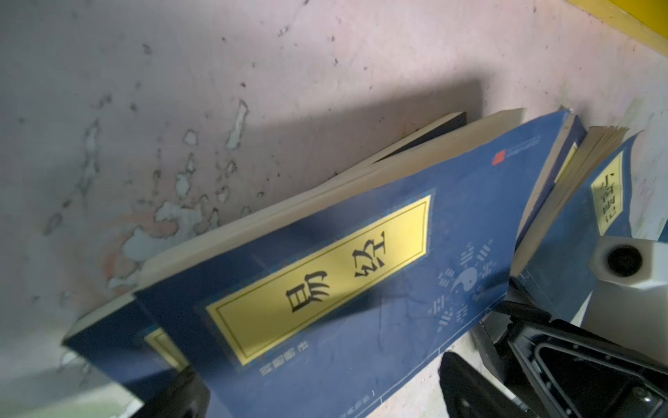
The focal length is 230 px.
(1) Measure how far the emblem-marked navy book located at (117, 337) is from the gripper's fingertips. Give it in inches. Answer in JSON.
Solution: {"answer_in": 2.8}
